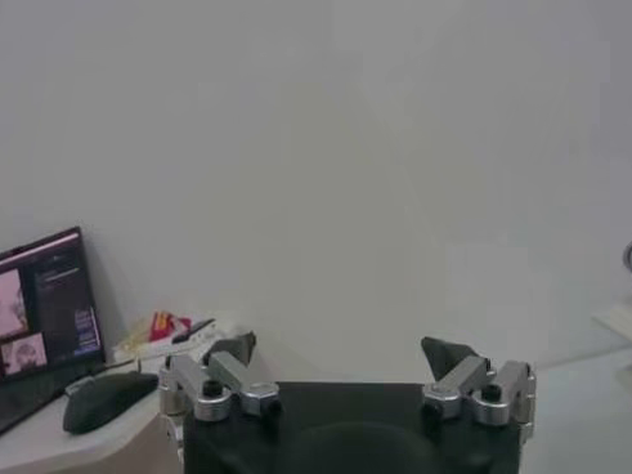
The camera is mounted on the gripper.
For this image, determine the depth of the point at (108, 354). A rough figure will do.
794 mm
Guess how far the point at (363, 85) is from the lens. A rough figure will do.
657 mm
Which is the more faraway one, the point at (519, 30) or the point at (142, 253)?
the point at (142, 253)
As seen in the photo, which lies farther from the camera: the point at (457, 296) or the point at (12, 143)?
the point at (12, 143)
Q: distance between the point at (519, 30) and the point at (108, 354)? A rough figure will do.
877 mm
